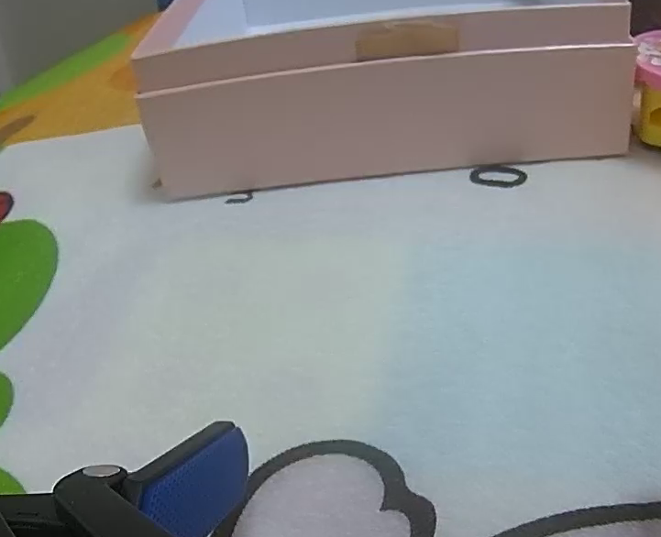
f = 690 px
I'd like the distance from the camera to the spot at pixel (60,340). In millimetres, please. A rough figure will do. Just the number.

240

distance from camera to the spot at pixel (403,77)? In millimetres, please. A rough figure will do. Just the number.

250

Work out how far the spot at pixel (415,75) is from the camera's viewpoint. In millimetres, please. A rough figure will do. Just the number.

248

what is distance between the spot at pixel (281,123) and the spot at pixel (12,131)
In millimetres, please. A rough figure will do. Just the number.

226

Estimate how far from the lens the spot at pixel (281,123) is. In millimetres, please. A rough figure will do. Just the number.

266

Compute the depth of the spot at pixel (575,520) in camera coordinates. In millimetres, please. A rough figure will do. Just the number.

154

